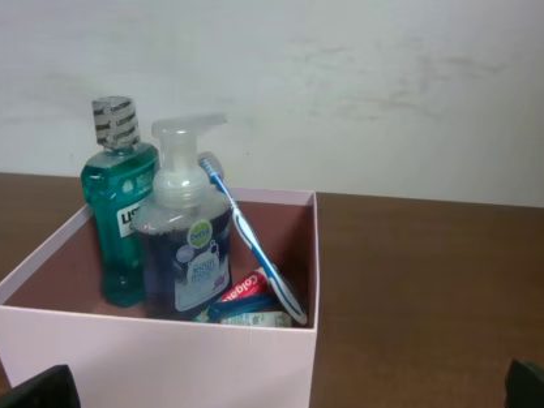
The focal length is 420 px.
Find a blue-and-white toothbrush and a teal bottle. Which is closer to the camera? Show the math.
Blue-and-white toothbrush: pixel (279, 286), depth ≈ 35.2 cm
Teal bottle: pixel (118, 174), depth ≈ 32.0 cm
Comparison: 32.0 < 35.2
Answer: teal bottle
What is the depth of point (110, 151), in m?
0.32
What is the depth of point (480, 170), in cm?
59.4
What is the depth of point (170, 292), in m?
0.34
